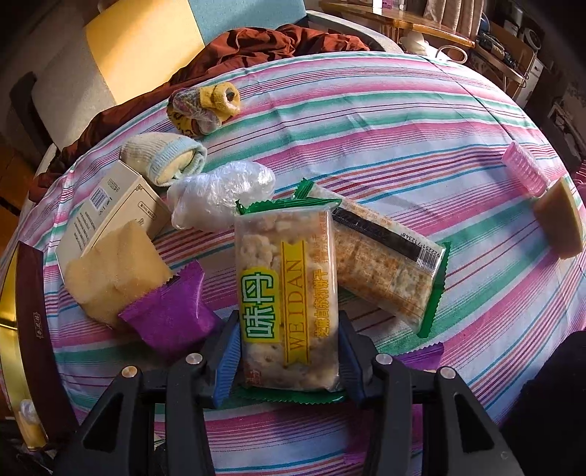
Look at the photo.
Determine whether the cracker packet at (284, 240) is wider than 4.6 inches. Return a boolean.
False
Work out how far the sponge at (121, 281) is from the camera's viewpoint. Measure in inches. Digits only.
3.7
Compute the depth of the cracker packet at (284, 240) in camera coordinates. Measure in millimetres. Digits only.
106
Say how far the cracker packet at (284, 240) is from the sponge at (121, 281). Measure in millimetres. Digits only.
89
